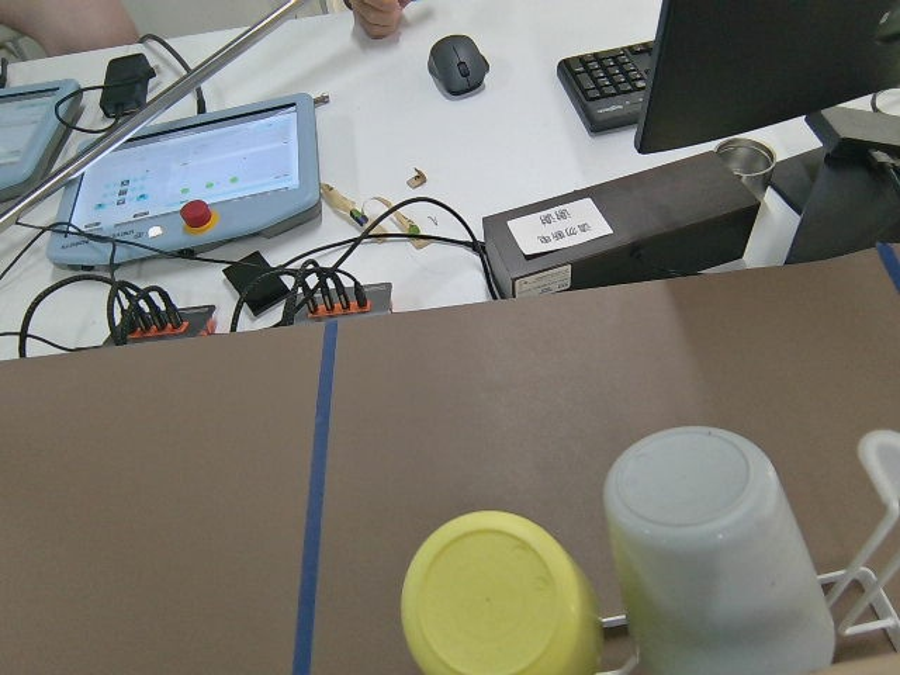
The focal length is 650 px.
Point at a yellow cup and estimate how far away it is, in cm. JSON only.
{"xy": [498, 601], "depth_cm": 20.4}
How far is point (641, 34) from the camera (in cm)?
85.9
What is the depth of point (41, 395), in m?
0.477
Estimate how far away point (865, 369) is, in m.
0.412
